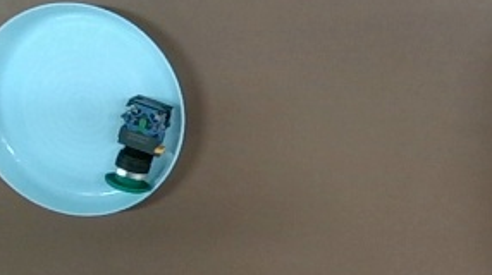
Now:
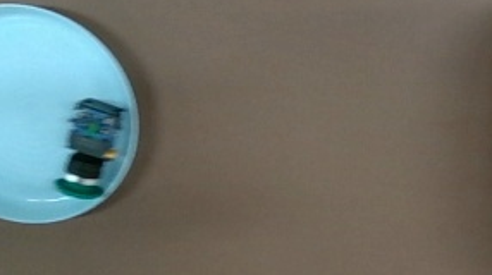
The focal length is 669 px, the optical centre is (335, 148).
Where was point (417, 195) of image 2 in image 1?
[458, 197]
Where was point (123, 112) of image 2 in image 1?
[171, 109]
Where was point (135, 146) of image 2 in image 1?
[181, 143]
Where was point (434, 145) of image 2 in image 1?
[476, 148]
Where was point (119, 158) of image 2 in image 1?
[166, 154]
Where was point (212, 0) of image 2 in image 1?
[261, 2]
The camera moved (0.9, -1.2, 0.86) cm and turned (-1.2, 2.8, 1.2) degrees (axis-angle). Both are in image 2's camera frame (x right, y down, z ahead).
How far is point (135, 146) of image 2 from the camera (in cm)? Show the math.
Same point in image 1: (181, 143)
Lens distortion: small
Without the rotation = (181, 143) rotated by (1.2, -2.8, -1.2) degrees = (146, 132)
Disparity in y = 132 - 146 = -14 px
Pixels from centre = 132 - 148 = -16 px
Depth = (focal length * move down - pixels from centre * move ahead) / disparity = (669 * (-1.2) - (-16) * 0.86) / (-14) = (-802.8 - (-13.76)) / (-14) = -789.04 / (-14) = 56.4 cm
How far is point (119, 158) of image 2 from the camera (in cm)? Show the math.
Same point in image 1: (166, 154)
Lens distortion: small
Without the rotation = (166, 154) rotated by (1.2, -2.8, -1.2) degrees = (131, 144)
Disparity in y = 144 - 158 = -14 px
Pixels from centre = 144 - 148 = -4 px
Depth = (focal length * move down - pixels from centre * move ahead) / disparity = (669 * (-1.2) - (-4) * 0.86) / (-14) = (-802.8 - (-3.44)) / (-14) = -799.36 / (-14) = 57.1 cm
